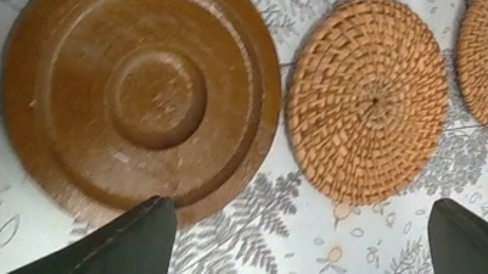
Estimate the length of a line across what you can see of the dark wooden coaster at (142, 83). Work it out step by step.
Physical size ≈ 10.6 cm
Edge pixels: (2, 87), (280, 87)
Apparent size = 280 - 2 = 278 px
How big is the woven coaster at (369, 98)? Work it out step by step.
Physical size ≈ 10.5 cm
Edge pixels: (339, 201), (397, 1)
Apparent size = √((397 - 339)² + (201 - 1)²) = 208 px
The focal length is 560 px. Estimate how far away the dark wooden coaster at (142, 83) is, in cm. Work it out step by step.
Depth = focal length × physical size / apparent size = 560 × 10.6 / 278 = 21.4 cm
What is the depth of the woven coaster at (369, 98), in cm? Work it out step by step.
Depth = focal length × physical size / apparent size = 560 × 10.5 / 208 = 28.3 cm
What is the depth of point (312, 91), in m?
0.26
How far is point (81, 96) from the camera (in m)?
0.20
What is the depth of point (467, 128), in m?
0.34
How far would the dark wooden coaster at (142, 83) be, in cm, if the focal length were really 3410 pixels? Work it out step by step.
Depth = focal length × physical size / apparent size = 3410 × 10.6 / 278 = 130.0 cm
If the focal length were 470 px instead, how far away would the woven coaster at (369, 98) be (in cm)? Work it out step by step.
Depth = focal length × physical size / apparent size = 470 × 10.5 / 208 = 23.7 cm
